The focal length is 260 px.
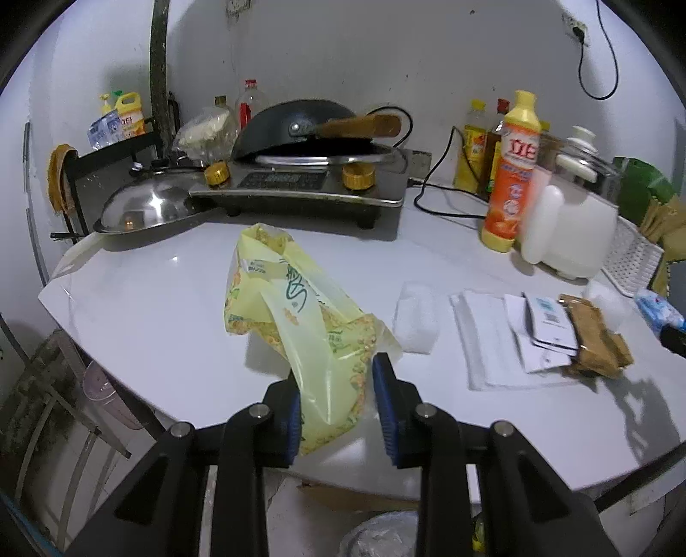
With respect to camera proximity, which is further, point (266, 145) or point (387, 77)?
point (387, 77)

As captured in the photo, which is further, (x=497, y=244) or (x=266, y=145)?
(x=266, y=145)

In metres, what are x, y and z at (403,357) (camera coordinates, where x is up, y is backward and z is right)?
(-0.050, -0.193, 0.049)

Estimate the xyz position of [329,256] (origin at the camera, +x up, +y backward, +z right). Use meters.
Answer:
(0.041, -0.304, -0.011)

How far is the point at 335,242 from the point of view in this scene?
1.095 feet

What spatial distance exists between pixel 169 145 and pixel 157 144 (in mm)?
55

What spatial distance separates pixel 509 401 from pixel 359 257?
0.219 meters

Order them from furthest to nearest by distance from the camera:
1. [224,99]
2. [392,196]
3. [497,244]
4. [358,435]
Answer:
[224,99], [497,244], [392,196], [358,435]

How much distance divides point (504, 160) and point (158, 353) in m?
0.440

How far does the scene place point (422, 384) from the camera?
173mm

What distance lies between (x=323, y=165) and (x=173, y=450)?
37.4 centimetres

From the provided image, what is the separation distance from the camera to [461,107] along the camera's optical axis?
1.603 feet

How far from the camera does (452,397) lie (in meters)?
0.164

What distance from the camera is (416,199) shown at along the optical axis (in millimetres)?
459

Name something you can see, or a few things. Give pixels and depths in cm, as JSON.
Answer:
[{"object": "yellow bag", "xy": [296, 317], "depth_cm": 11.7}]

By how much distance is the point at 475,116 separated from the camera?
454 millimetres

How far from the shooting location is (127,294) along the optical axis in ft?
0.814

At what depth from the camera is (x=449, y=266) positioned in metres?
0.294
